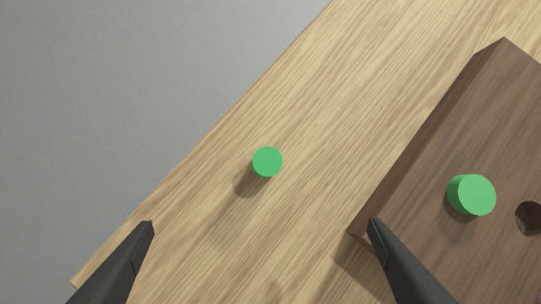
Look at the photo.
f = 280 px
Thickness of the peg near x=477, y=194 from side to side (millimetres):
24 mm
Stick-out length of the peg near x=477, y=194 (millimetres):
9 mm
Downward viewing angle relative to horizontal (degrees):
81 degrees
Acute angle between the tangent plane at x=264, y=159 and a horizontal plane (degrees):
0 degrees
